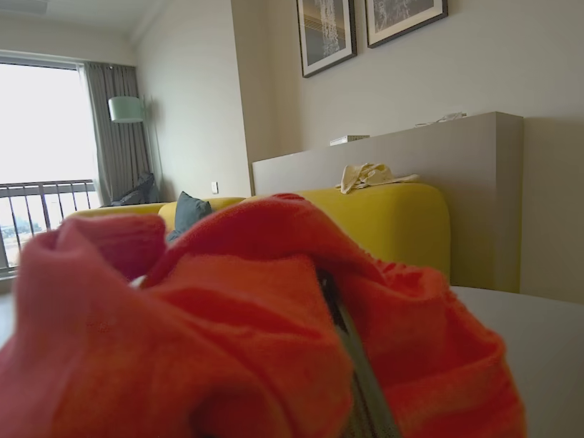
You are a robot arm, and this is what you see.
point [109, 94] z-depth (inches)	123
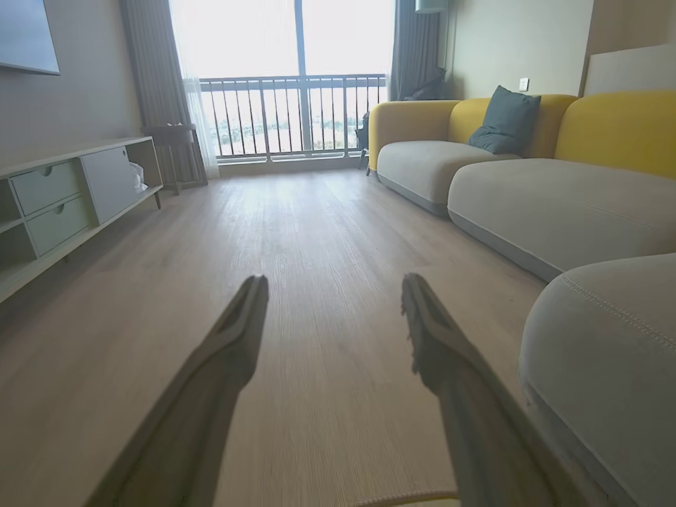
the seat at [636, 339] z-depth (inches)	18
